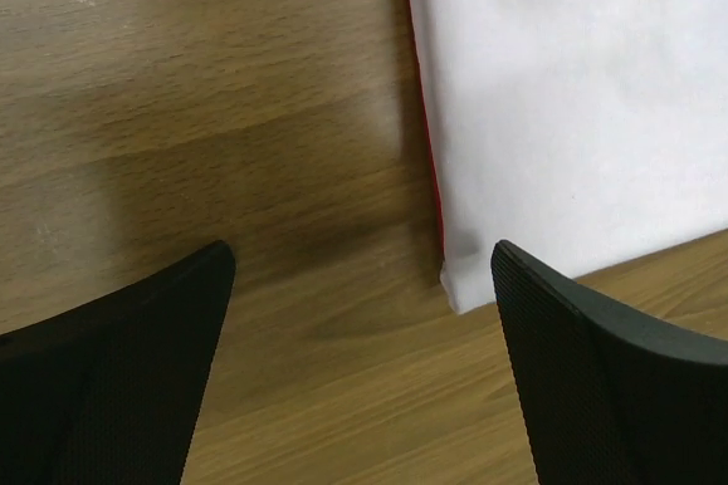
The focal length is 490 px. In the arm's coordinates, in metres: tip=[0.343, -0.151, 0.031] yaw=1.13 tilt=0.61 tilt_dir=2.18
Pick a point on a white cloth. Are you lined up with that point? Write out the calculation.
White cloth: pixel (595, 19)
Where the gripper would land if it went straight down: (344, 230)
Gap right in the image: about 0.088 m
Gap up in the image: about 0.067 m
Image right, in the arm's axes = (cos(yaw), sin(yaw)) = (cos(1.13), sin(1.13)) = (0.427, 0.904)
Image up, in the arm's axes = (-sin(yaw), cos(yaw)) = (-0.904, 0.427)
Move = gap right * image right + gap up * image up = 0.088 * (0.427, 0.904) + 0.067 * (-0.904, 0.427) = (-0.023, 0.108) m
New position = tip + move = (0.343, -0.151) + (-0.023, 0.108) = (0.320, -0.043) m
Distance to move = sqrt((-0.023)^2 + 0.108^2) = 0.110 m
Lined up (within 0.02 m)? 0.110 >= 0.02, so no
